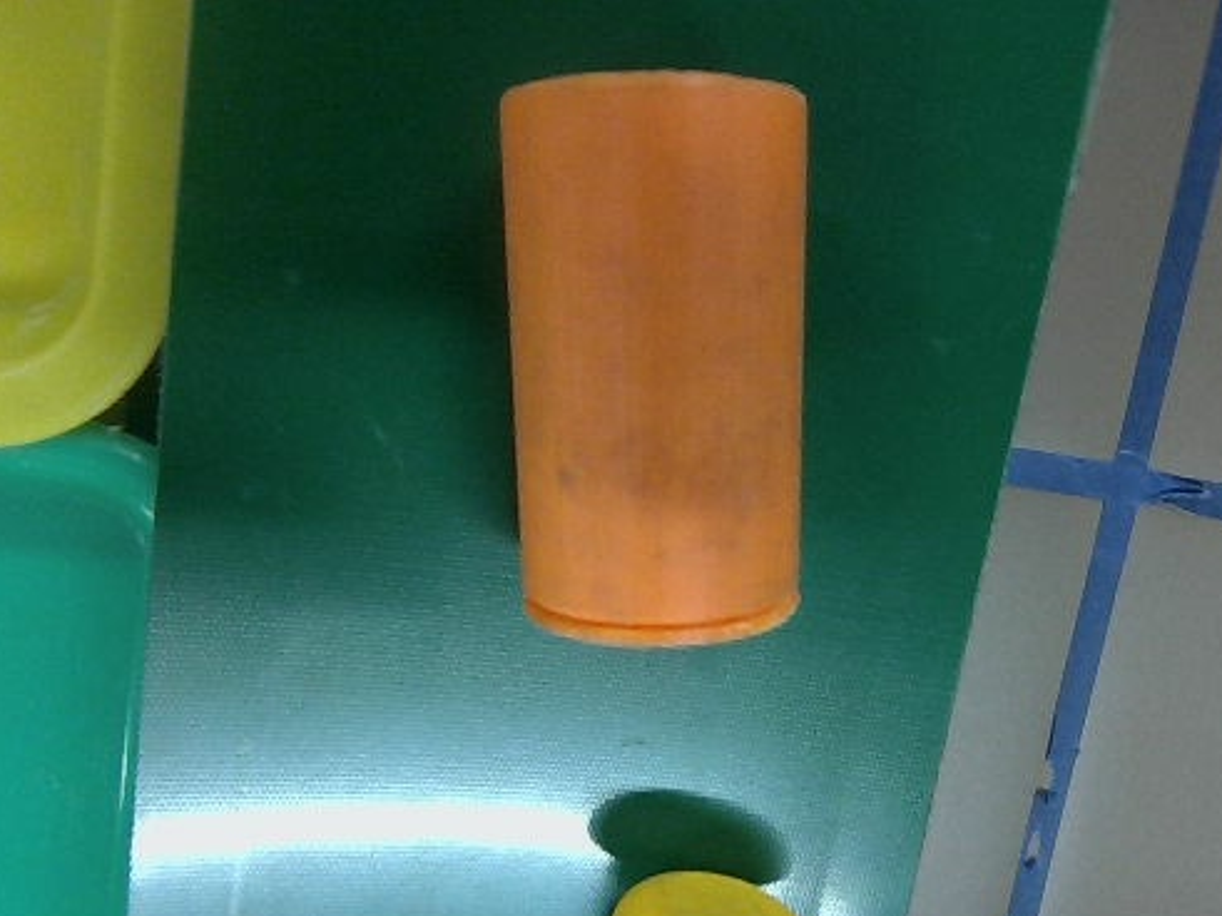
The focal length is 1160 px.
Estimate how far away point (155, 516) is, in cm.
19.3
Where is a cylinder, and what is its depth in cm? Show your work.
Location: (655, 185)
Edge pixels: (653, 73), (653, 645)
Size in the image = 645 - 73 = 572 px
Physical size: about 8.2 cm
Depth = focal length * physical size / size in the image = 1160 * 8.2 / 572 = 16.6 cm
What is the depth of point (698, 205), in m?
0.162
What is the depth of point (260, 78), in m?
0.181
